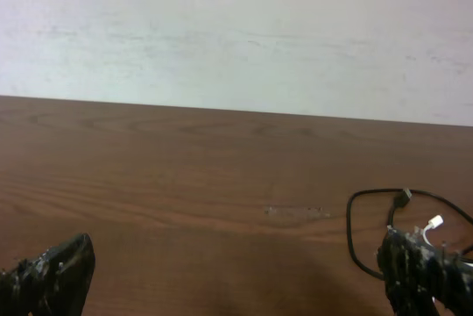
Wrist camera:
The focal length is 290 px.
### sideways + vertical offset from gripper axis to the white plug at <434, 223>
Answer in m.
0.245 to the right, 0.145 down

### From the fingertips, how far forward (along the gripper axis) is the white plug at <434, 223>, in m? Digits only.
0.209

